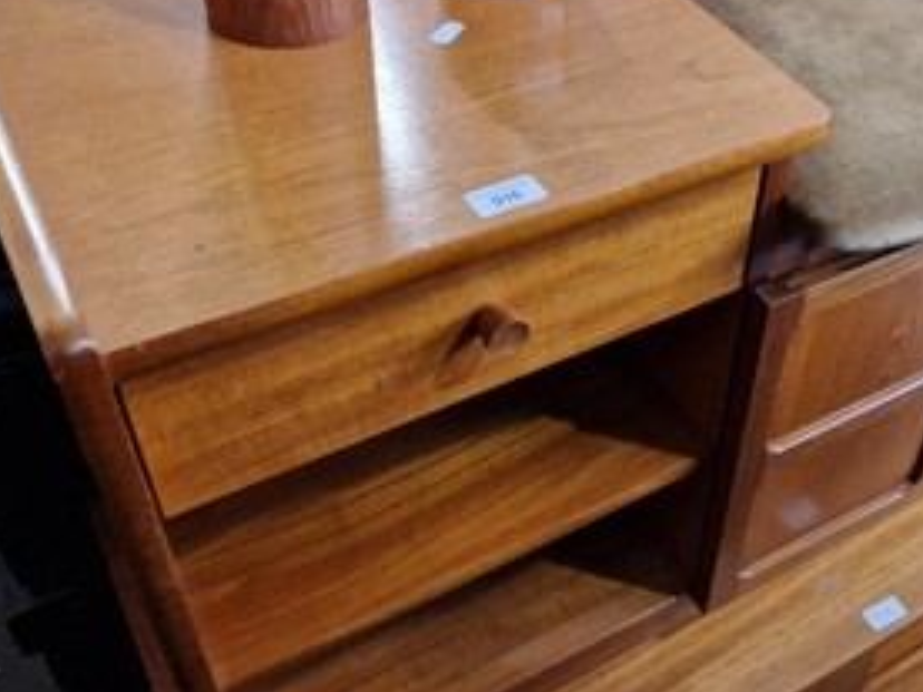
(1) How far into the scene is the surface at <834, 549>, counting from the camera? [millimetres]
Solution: ~1336 mm.
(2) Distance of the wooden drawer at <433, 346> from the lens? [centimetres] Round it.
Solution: ~88 cm.
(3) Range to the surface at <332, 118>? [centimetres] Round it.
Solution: ~89 cm.
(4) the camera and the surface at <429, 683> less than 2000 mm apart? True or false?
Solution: True.
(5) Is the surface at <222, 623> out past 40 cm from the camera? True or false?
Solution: True.
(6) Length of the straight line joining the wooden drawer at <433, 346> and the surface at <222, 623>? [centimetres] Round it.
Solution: ~26 cm.
